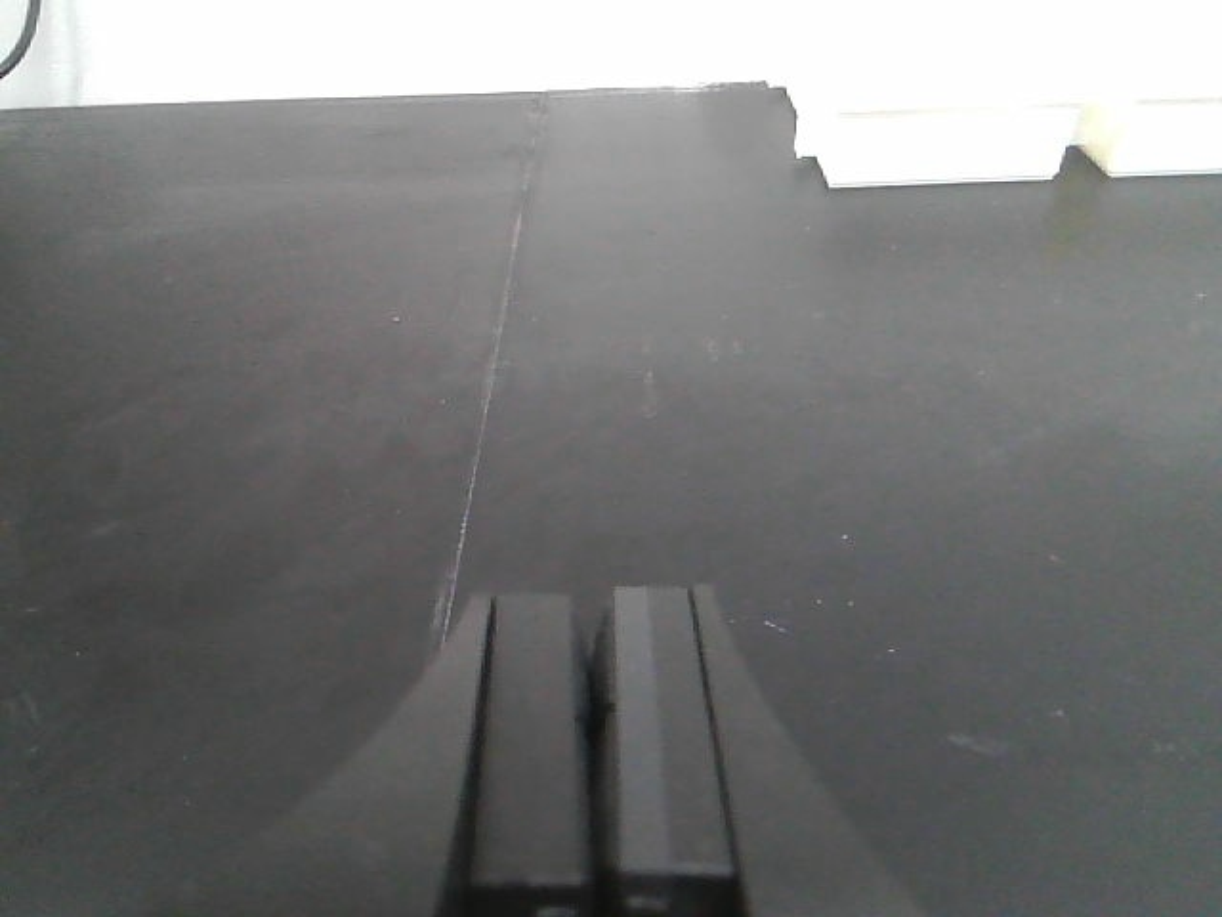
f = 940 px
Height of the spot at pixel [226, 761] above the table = 0.0 in.
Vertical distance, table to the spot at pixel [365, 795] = 6.3 in.
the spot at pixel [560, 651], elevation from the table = 5.9 in.
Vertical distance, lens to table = 9.0 in.
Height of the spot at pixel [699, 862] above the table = 6.3 in.
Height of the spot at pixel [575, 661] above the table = 5.9 in.
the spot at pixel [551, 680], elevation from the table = 6.0 in.
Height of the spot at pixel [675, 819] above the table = 6.2 in.
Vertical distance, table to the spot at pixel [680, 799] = 6.2 in.
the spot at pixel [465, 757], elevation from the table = 6.2 in.
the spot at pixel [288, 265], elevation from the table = 0.0 in.
